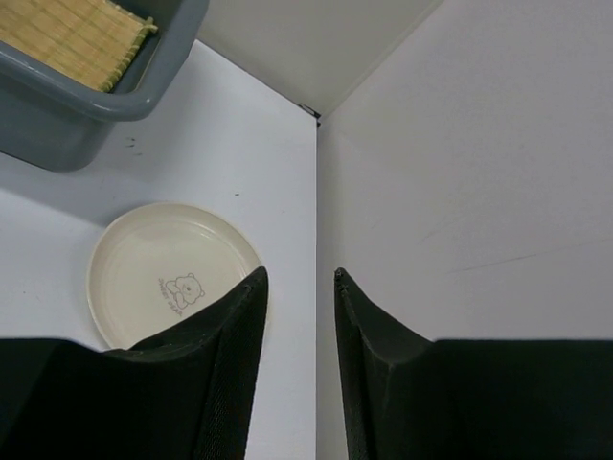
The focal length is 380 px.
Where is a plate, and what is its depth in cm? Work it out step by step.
Pixel: (167, 259)
Edges: (89, 302), (230, 224)
Size in pixels = √((230 − 89)² + (302 − 224)²) = 161 px
True size ≈ 18.5 cm
Depth = focal length × true size / size in pixels = 380 × 18.5 / 161 = 43.7 cm
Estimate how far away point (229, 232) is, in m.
0.483
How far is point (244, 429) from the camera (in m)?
0.113
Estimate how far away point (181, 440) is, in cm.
6.7
